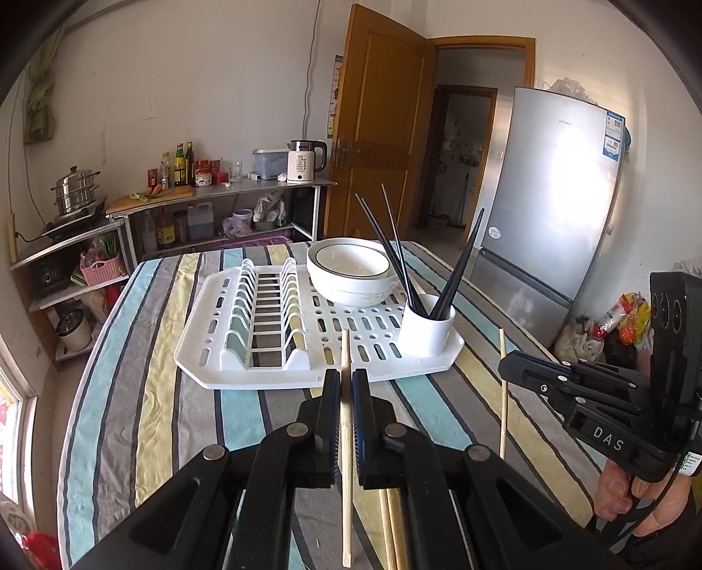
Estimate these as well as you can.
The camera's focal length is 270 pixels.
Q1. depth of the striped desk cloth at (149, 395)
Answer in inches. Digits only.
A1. 9.6

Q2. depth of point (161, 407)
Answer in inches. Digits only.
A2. 9.3

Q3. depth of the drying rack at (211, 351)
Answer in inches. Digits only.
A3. 12.2

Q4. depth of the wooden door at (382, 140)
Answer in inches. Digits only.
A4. 58.8

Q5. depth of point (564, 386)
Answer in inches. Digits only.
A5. 4.5

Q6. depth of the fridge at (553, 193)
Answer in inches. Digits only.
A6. 28.1

